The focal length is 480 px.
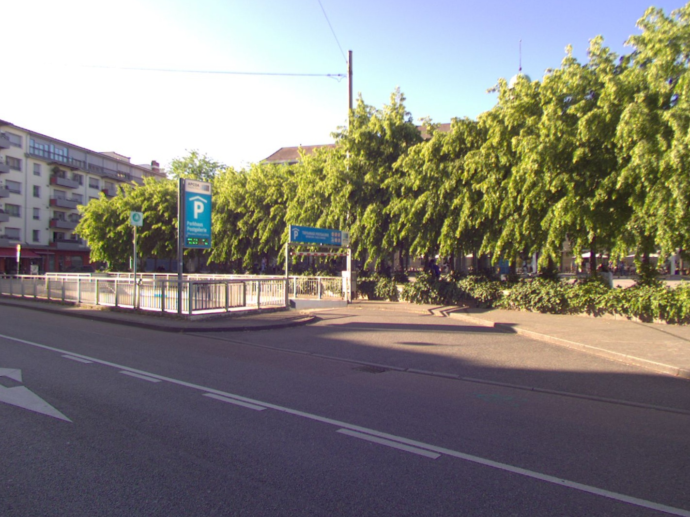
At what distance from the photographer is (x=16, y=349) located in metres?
8.58

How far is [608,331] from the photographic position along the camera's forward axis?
11246 millimetres

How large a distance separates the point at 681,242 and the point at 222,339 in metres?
11.0

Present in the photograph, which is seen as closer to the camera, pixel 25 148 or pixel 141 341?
pixel 141 341

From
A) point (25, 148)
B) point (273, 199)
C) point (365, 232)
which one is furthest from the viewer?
point (25, 148)

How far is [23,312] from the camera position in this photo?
1637cm

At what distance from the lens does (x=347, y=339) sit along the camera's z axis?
1089cm

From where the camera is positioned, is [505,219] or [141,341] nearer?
[141,341]

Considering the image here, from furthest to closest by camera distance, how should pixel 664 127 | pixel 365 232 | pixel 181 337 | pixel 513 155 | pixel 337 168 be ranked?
pixel 337 168 → pixel 365 232 → pixel 513 155 → pixel 664 127 → pixel 181 337

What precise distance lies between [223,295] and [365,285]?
8564mm

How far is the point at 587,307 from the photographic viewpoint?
14116 millimetres

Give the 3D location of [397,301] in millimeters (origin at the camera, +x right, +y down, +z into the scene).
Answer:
(2116, 1724, 20054)

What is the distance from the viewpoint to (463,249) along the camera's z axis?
55.2ft

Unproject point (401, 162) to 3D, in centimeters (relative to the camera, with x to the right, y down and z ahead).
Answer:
(213, -357, 1861)

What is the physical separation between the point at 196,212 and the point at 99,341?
5295 millimetres

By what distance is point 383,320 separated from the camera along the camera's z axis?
45.7 ft

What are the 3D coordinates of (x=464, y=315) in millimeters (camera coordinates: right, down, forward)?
(3499, 1634, 14699)

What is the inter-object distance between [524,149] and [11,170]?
6213cm

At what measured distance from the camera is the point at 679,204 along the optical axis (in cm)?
1160

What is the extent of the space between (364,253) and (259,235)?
8514mm

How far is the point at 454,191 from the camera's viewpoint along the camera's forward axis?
675 inches

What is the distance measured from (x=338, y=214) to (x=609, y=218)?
10.4 m
